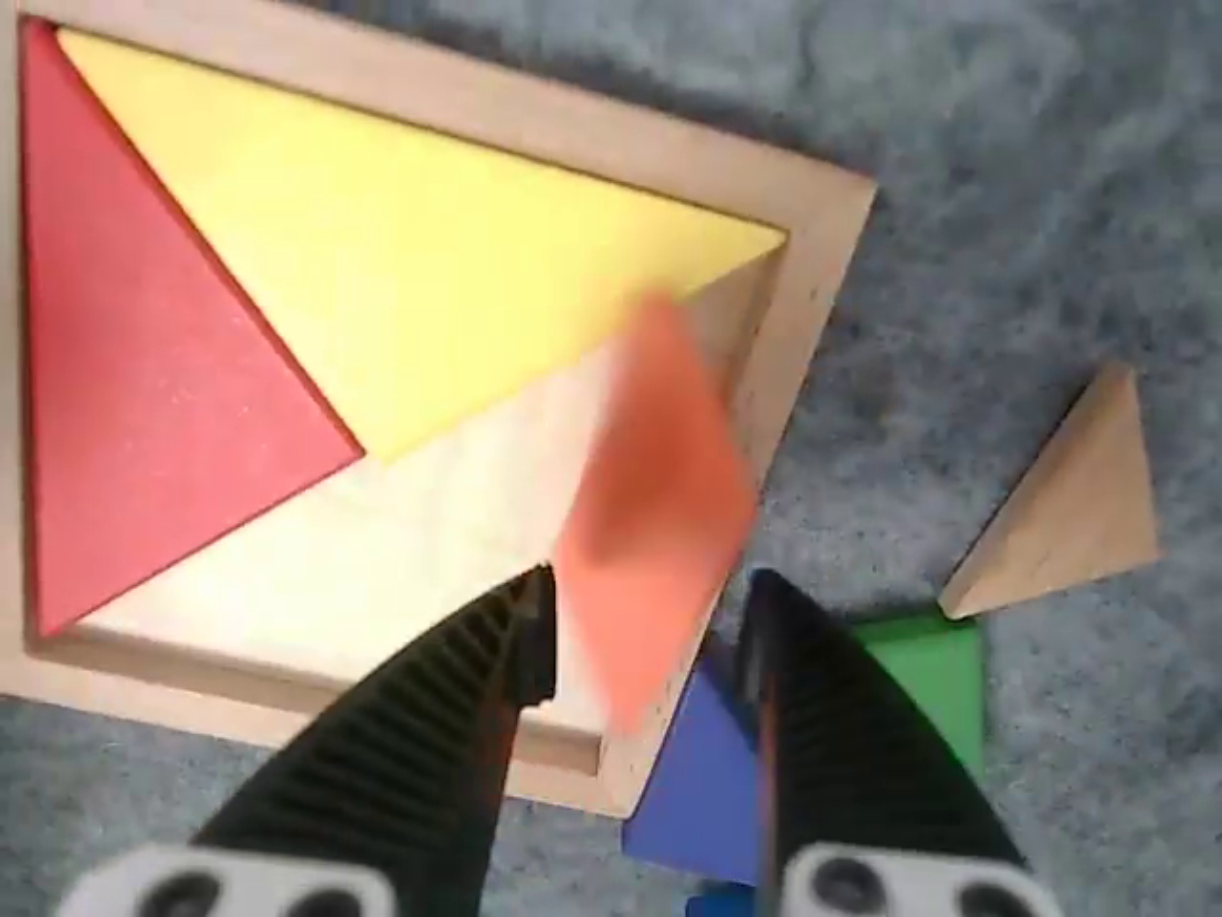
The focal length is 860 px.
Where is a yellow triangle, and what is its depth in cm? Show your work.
Pixel: (421, 249)
Opposite edges: (342, 416), (423, 130)
Size in pixels = √((423 - 342)² + (416 - 130)²) = 297 px
Actual size ≈ 4.5 cm
Depth = focal length × actual size / size in pixels = 860 × 4.5 / 297 = 13.0 cm
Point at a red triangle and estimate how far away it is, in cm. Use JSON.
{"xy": [144, 383], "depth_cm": 13.3}
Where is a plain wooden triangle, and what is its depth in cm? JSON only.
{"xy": [1060, 518], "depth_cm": 14.0}
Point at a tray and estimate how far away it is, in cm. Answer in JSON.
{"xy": [812, 306], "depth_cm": 12.5}
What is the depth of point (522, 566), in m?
0.151
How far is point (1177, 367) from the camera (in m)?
0.137
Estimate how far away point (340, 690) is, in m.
0.162
